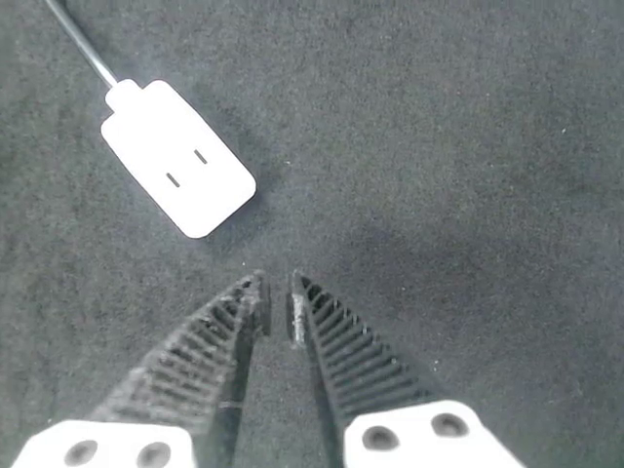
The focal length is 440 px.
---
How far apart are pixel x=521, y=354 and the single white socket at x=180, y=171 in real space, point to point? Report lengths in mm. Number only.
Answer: 155
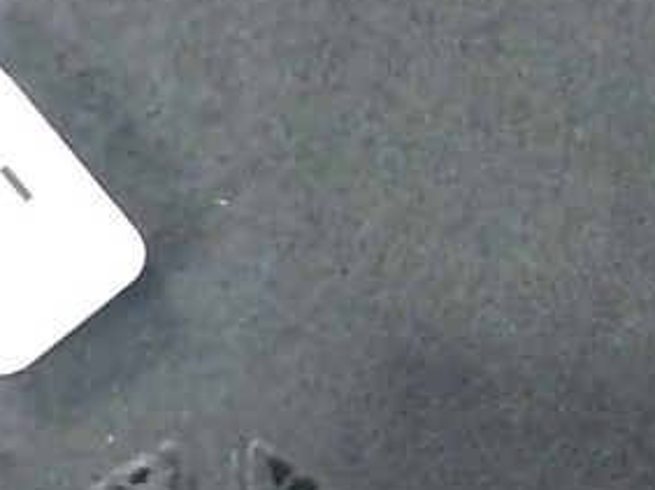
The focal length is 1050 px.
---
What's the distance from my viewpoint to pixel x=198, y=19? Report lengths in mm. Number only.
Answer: 177
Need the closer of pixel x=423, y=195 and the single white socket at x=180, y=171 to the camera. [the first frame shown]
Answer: single white socket at x=180, y=171
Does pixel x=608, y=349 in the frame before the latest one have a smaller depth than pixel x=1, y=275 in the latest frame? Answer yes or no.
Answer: no
